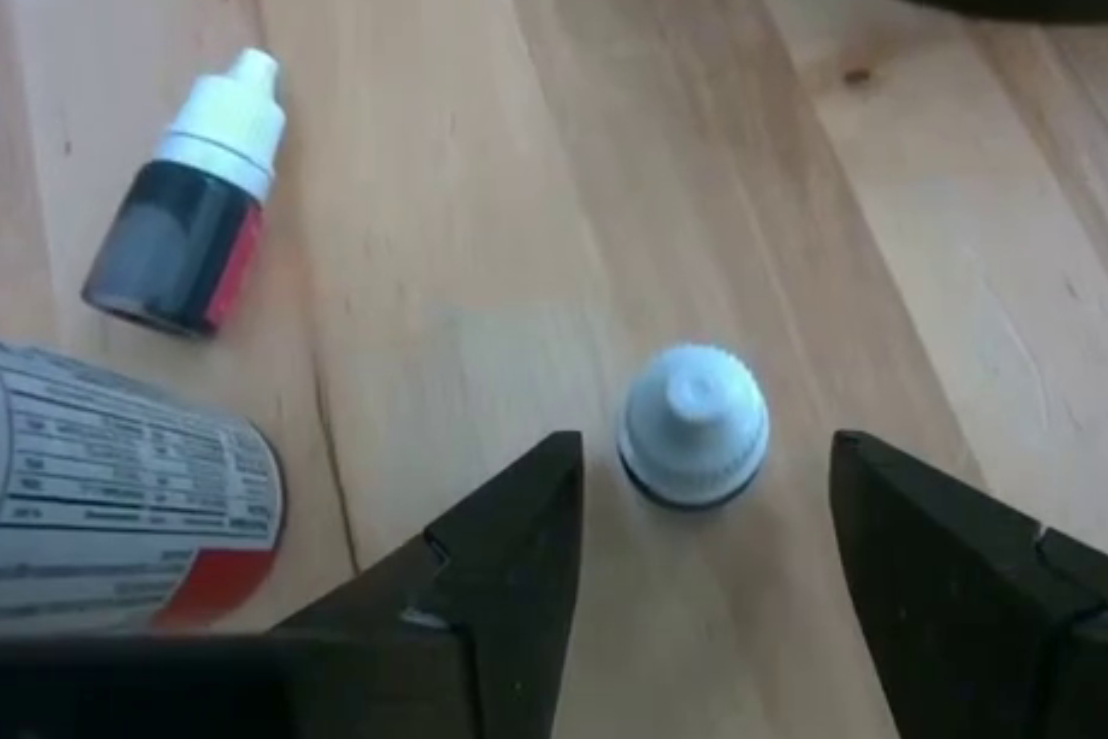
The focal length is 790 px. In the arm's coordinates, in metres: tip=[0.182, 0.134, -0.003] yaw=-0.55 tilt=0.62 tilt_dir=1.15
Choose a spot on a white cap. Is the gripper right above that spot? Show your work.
White cap: at (692, 417)
Spot straight below the gripper: (726, 472)
Offset right in the picture ≈ -0.003 m
Offset up in the picture ≈ 0.004 m
Picture right, in the arm's axes = (cos(yaw), sin(yaw)) = (cos(-0.55), sin(-0.55)) = (0.853, -0.523)
Picture up, in the arm's axes = (-sin(yaw), cos(yaw)) = (0.523, 0.853)
Move = offset right · picture right + offset up · picture up = -0.003 · (0.853, -0.523) + 0.004 · (0.523, 0.853) = (0.000, 0.005) m
Target = tip + move = (0.182, 0.134) + (0.000, 0.005) = (0.182, 0.139) m
Length of the move = √(0.000² + 0.005²) = 0.005 m
Lined up (within 0.02 m)? 0.005 < 0.02, so yes
